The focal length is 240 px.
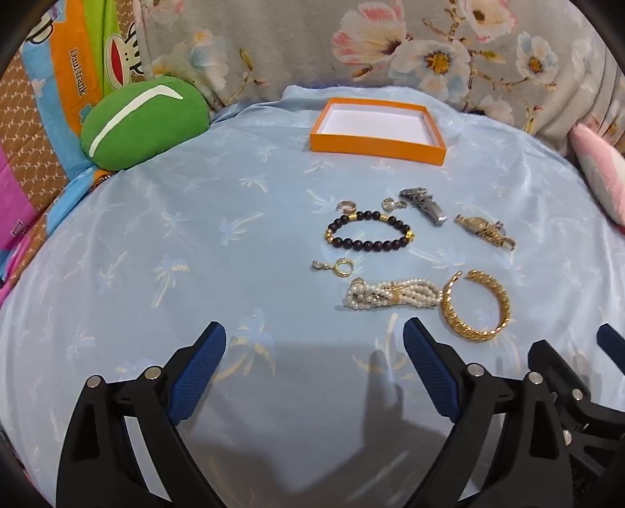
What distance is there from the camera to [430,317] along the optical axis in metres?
0.143

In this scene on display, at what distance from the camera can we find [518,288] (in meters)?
0.148

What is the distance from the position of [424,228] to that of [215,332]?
192mm

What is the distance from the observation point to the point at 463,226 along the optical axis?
0.207 m

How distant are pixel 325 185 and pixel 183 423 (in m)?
0.261

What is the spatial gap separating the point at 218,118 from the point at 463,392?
2.399 ft

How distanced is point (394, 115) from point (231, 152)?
341mm

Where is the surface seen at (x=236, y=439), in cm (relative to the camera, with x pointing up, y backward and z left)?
(-9.9, -9.6, 4.1)

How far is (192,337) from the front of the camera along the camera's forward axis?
14.0 cm

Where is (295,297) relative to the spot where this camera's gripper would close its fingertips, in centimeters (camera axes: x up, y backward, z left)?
(0.5, -3.1, 1.1)

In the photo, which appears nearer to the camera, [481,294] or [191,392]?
[191,392]

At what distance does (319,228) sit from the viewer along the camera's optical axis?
213 millimetres

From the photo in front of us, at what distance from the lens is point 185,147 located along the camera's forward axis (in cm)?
41.6

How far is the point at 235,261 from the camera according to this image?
0.617ft

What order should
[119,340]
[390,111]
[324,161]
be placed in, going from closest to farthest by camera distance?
[119,340] < [324,161] < [390,111]

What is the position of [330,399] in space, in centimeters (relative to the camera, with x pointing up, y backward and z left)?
(-7.8, -11.2, -1.0)

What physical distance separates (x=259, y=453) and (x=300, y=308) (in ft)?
0.312

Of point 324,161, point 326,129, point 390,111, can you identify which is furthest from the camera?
point 390,111

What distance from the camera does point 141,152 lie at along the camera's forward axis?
41.0 cm

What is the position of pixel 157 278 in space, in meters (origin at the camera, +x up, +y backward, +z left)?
(-0.021, -0.178, 0.136)

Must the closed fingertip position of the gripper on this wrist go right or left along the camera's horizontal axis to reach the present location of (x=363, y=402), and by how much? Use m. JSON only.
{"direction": "right", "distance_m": 0.027}

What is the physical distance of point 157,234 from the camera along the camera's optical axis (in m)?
0.220

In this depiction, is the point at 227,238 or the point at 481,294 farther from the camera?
the point at 227,238

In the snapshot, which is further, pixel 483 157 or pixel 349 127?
pixel 349 127

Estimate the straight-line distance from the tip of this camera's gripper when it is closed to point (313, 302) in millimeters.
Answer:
27

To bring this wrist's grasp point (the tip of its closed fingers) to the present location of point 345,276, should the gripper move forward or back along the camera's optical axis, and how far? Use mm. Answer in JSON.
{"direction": "forward", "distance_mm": 41}

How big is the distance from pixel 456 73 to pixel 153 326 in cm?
73.7
